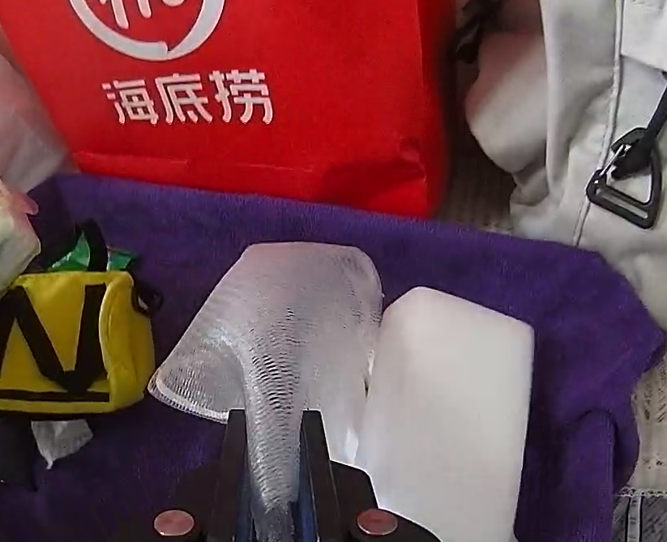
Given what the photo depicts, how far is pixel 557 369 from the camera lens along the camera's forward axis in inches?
7.32

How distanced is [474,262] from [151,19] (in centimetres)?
17.8

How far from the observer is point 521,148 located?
0.211 metres

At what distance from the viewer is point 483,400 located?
0.151 meters

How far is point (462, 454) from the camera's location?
143mm

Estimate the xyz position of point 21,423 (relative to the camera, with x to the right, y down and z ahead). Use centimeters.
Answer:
(-14.7, 7.2, 19.5)

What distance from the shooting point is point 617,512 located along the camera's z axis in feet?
0.521

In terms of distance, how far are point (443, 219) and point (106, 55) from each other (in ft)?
0.657

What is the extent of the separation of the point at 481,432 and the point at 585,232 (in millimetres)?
105

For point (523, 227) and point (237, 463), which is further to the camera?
point (523, 227)

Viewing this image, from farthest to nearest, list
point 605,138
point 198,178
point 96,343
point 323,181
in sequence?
point 198,178 > point 323,181 > point 96,343 > point 605,138

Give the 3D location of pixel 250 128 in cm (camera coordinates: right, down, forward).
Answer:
(-3.8, -6.7, 22.4)

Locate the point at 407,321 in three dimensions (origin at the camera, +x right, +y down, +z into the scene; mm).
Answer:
(25, 17, 165)

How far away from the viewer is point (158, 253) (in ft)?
0.888

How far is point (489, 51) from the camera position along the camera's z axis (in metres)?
0.221

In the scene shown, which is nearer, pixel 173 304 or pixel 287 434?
pixel 287 434

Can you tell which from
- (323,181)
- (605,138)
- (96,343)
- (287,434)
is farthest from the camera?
(323,181)

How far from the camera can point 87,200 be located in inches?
11.09

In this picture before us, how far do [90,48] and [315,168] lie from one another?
130 millimetres

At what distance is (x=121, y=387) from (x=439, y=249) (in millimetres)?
152

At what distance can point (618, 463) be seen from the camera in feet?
0.491

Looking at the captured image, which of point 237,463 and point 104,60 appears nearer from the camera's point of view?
point 237,463

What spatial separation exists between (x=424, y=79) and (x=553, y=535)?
176 millimetres
